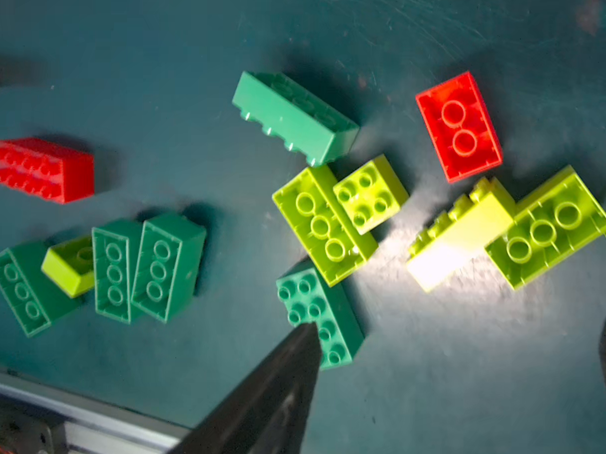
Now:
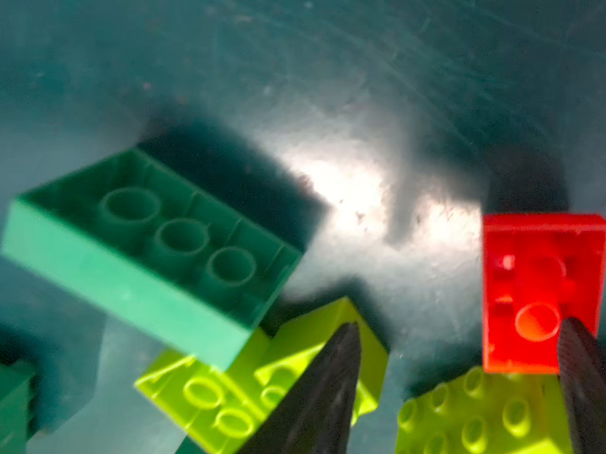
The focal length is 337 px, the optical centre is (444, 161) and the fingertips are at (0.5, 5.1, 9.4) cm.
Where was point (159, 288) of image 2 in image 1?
[298, 114]
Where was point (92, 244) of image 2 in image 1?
[273, 92]
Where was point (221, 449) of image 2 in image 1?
[311, 249]
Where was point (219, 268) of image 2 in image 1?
[320, 117]
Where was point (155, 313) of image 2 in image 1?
[292, 128]
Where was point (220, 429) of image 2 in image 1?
[313, 232]
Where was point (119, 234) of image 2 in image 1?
[282, 94]
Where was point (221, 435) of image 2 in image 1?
[313, 237]
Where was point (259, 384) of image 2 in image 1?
[335, 195]
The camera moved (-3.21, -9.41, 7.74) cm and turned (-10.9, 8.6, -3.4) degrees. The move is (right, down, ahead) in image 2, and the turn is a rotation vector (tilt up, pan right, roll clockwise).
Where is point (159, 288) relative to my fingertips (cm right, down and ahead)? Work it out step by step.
Same point in image 1: (298, 114)
Lens distortion: small
With the camera's turn undone = (298, 114) rotated by (10.9, -8.6, 3.4) degrees = (229, 27)
Parallax in y = 27 - 288 = -261 px
Pixels from centre = 27 - 161 = -134 px
Depth = (focal length * move down - pixels from centre * move ahead) / parallax = (337 * (-9.41) - (-134) * 7.74) / (-261) = (-3171.17 - (-1037.16)) / (-261) = -2134.01 / (-261) = 8.2 cm
Right of the camera: about -6.9 cm
Down from the camera: about 2.9 cm
From the fingertips = (right, down, depth) - fingertips = (-6.9, 2.9, 8.2) - (0.5, 5.1, 9.4) = (-7.4, -2.2, -1.2) cm
Would closing now pinch that exact spot? no
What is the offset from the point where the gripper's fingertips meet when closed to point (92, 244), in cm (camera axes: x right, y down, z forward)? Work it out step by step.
Same point in image 1: (273, 92)
Lens distortion: small
With the camera's turn undone = (273, 92) rotated by (10.9, -8.6, 3.4) degrees = (196, -3)
Parallax in y = -3 - 244 = -247 px
Pixels from centre = -3 - 161 = -164 px
Depth = (focal length * move down - pixels from centre * move ahead) / parallax = (337 * (-9.41) - (-164) * 7.74) / (-247) = (-3171.17 - (-1269.36)) / (-247) = -1901.81 / (-247) = 7.7 cm
Right of the camera = (x - centre x) * depth / focal length = (92 - 444) * 7.7 / 337 = -8.0 cm
Down from the camera = (y - centre y) * depth / focal length = (244 - 161) * 7.7 / 337 = 1.9 cm
From the fingertips = (right, down, depth) - fingertips = (-8.0, 1.9, 7.7) - (0.5, 5.1, 9.4) = (-8.5, -3.2, -1.7) cm
Would closing now pinch that exact spot? no
